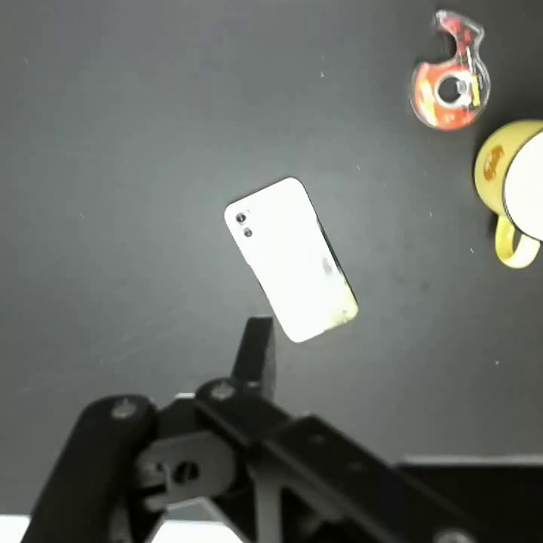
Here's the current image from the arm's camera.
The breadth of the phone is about 2.9 inches.
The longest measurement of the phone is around 5.9 inches.
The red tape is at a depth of 18.2 inches.
